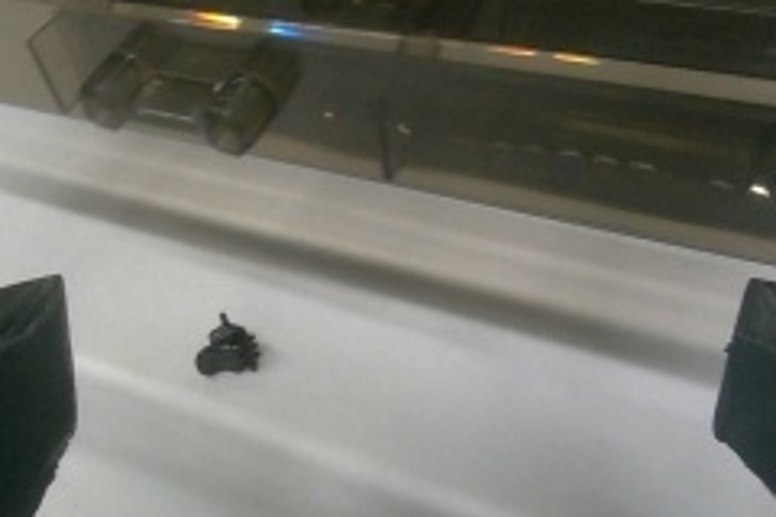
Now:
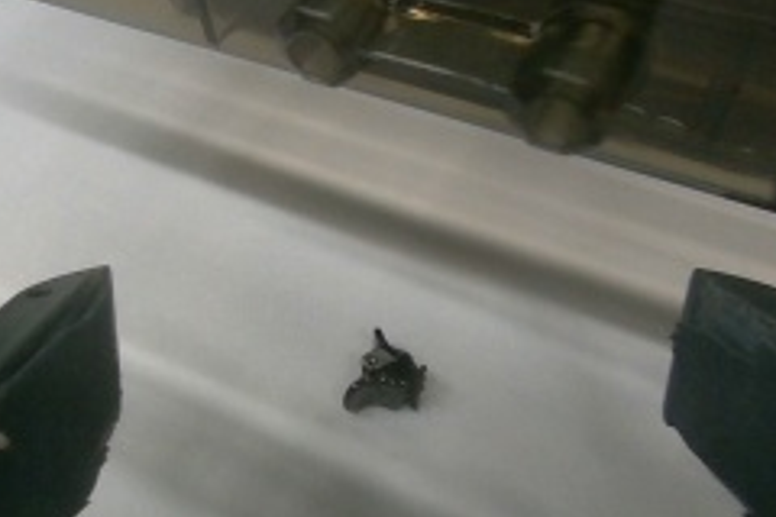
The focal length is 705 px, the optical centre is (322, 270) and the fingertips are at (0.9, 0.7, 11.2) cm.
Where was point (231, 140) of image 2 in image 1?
[131, 190]
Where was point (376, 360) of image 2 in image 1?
[220, 334]
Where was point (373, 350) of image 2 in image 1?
[218, 327]
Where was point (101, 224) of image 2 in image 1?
[27, 260]
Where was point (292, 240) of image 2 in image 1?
[174, 260]
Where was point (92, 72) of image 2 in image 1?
[21, 147]
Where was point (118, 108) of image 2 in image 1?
[42, 172]
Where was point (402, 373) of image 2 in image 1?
[236, 341]
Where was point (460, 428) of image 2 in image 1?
[295, 384]
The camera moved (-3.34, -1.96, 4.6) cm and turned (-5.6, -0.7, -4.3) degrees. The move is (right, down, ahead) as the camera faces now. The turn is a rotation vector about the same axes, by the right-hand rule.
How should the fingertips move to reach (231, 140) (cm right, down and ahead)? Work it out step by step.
Match in image 1: (131, 190)
Lens distortion: small
Corrected for the turn = (131, 190) rotated by (5.6, 0.7, 4.3) degrees = (146, 106)
Shift in x = 146 - 231 = -85 px
Pixels from centre = 146 - 322 = -176 px
Depth = (focal length · move right - pixels from centre · move ahead) / shift = (705 · (-3.34) - (-176) · 4.6) / (-85) = (-2354.7 - (-809.6)) / (-85) = -1545.1 / (-85) = 18.2 cm
Right of the camera = (x - centre x) · depth / focal length = (231 - 322) · 18.2 / 705 = -2.3 cm
Down from the camera = (y - centre y) · depth / focal length = (140 - 270) · 18.2 / 705 = -3.4 cm
From the fingertips = (right, down, depth) - fingertips = (-2.3, -3.4, 18.2) - (0.9, 0.7, 11.2) = (-3.2, -4.1, 7.0) cm
Between the fingers? no
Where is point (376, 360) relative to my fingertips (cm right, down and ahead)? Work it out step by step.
Match in image 1: (220, 334)
Lens distortion: small
Corrected for the turn = (220, 334) rotated by (5.6, 0.7, 4.3) degrees = (227, 257)
Shift in x = 227 - 376 = -149 px
Pixels from centre = 227 - 322 = -95 px
Depth = (focal length · move right - pixels from centre · move ahead) / shift = (705 · (-3.34) - (-95) · 4.6) / (-149) = (-2354.7 - (-437)) / (-149) = -1917.7 / (-149) = 12.9 cm
Right of the camera = (x - centre x) · depth / focal length = (376 - 322) · 12.9 / 705 = 1.0 cm
Down from the camera = (y - centre y) · depth / focal length = (360 - 270) · 12.9 / 705 = 1.6 cm
From the fingertips = (right, down, depth) - fingertips = (1.0, 1.6, 12.9) - (0.9, 0.7, 11.2) = (0.1, 0.9, 1.7) cm
Between the fingers? maybe
